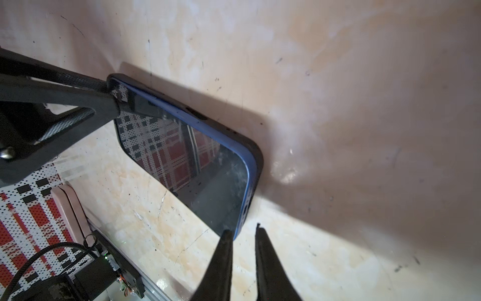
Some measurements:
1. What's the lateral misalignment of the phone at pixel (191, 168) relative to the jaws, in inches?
Looks like 1.5 inches to the left.
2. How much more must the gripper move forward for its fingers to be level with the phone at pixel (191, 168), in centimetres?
The phone at pixel (191, 168) is 4.4 centimetres ahead.
